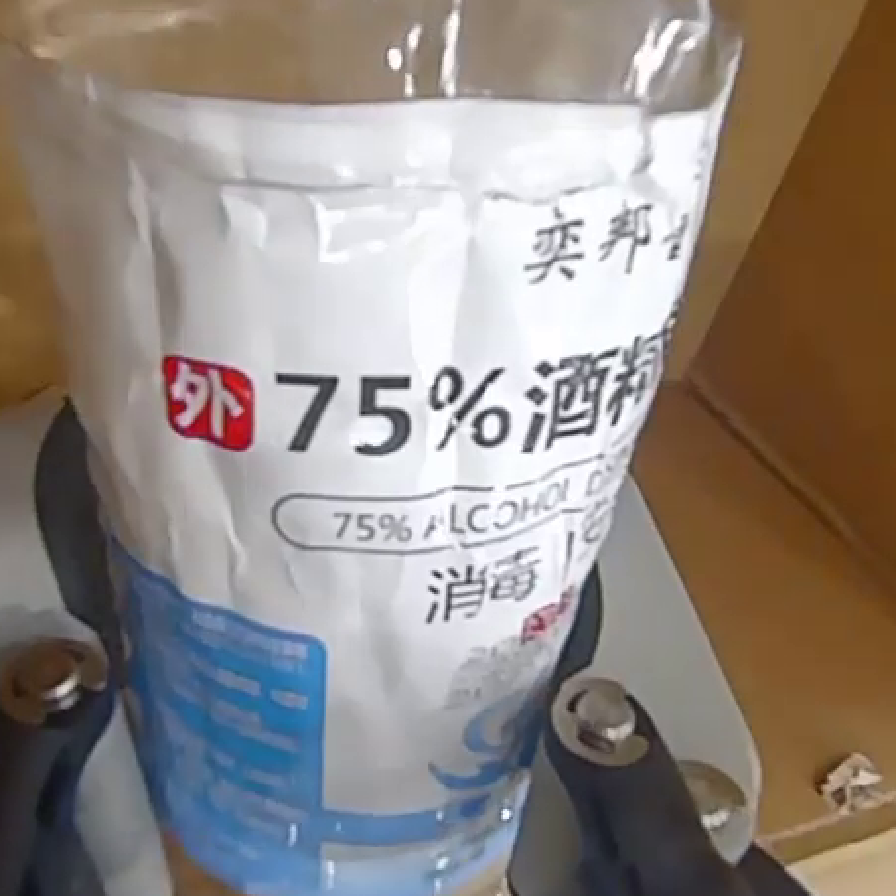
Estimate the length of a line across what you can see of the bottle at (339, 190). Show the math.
Actual size ~ 5.3 cm
Edge pixels: (16, 144), (698, 241)
Size in the image = sqrt((698 - 16)**2 + (241 - 144)**2) = 689 px
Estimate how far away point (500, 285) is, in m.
0.067
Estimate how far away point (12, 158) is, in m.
0.200
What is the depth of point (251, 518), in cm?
7.9
